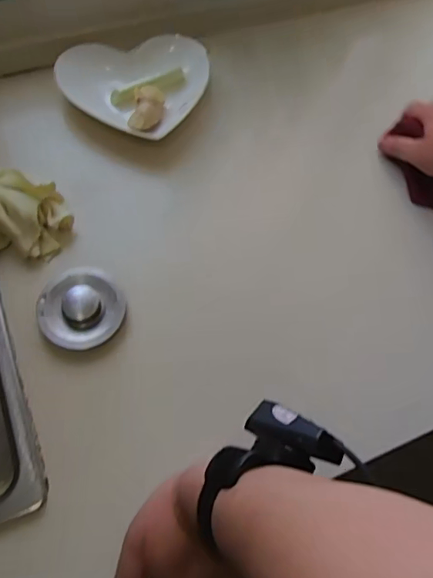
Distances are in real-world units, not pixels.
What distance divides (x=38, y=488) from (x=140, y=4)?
57.5 cm

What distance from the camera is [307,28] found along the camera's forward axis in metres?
0.75

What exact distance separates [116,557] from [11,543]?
83mm

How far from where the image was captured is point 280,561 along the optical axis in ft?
0.75

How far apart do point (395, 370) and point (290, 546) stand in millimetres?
303

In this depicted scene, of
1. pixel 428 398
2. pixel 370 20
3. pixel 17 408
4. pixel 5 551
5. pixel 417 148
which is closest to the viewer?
pixel 5 551

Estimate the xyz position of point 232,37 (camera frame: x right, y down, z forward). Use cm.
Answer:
(2.4, -38.1, 70.5)

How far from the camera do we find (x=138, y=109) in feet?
1.83

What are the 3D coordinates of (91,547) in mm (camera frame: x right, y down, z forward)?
(-99, 203, 387)

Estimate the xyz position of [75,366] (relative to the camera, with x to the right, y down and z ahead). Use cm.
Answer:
(-13.5, 7.3, 45.7)

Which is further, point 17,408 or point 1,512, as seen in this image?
point 17,408

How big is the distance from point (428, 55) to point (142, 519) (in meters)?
0.83

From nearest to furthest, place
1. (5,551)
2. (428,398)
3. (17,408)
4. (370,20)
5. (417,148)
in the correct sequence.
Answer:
1. (5,551)
2. (17,408)
3. (428,398)
4. (417,148)
5. (370,20)

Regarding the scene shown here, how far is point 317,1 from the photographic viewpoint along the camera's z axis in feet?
2.35

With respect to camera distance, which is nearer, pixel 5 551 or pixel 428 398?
pixel 5 551

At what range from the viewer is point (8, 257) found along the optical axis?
0.49m

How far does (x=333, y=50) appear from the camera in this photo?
800 millimetres

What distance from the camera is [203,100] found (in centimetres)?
58.0

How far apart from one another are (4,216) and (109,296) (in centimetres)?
13.6

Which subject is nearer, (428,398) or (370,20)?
(428,398)

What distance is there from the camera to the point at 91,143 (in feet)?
1.88

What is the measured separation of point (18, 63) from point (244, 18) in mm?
330

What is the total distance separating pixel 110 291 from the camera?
0.47 meters
